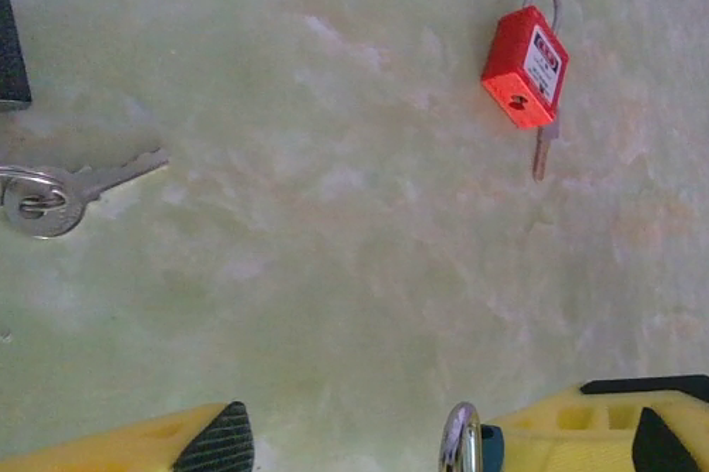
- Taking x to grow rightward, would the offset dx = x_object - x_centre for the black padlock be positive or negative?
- Negative.
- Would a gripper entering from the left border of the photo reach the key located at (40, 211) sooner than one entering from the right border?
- Yes.
